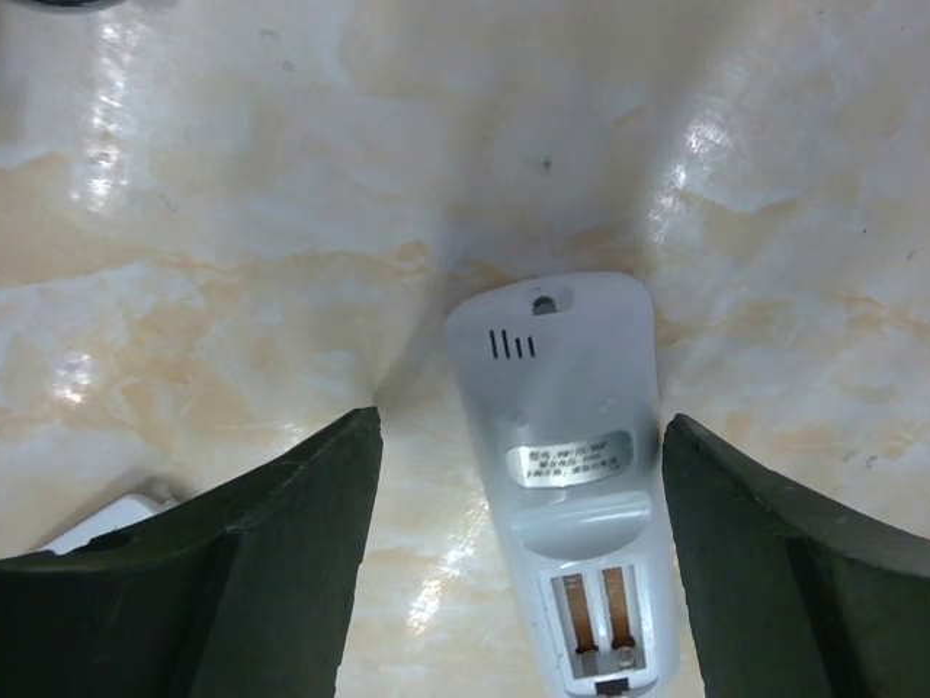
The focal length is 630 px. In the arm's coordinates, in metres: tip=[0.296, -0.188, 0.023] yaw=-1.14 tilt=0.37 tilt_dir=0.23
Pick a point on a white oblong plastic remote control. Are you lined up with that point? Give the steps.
White oblong plastic remote control: at (565, 436)
Going straight down, the gripper lands at: (515, 430)
Offset right in the image ≈ 0.010 m
Offset up in the image ≈ 0.007 m
Image right, in the arm's axes = (cos(yaw), sin(yaw)) = (cos(-1.14), sin(-1.14)) = (0.418, -0.909)
Image up, in the arm's axes = (-sin(yaw), cos(yaw)) = (0.909, 0.418)
Move = offset right * image right + offset up * image up = 0.010 * (0.418, -0.909) + 0.007 * (0.909, 0.418) = (0.011, -0.006) m
New position = tip + move = (0.296, -0.188) + (0.011, -0.006) = (0.307, -0.194) m
Distance to move = sqrt(0.011^2 + (-0.006)^2) = 0.013 m
Lined up (within 0.02 m)? 0.013 < 0.02, so yes
